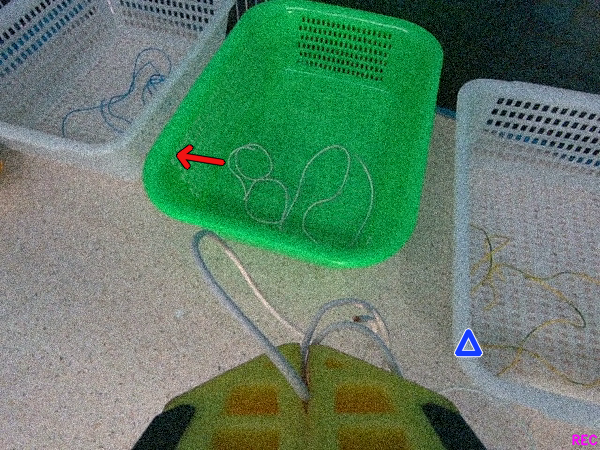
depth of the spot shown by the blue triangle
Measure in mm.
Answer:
About 269 mm.
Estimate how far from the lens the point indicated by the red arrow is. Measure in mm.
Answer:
About 387 mm.
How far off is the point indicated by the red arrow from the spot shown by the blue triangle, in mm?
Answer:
About 322 mm.
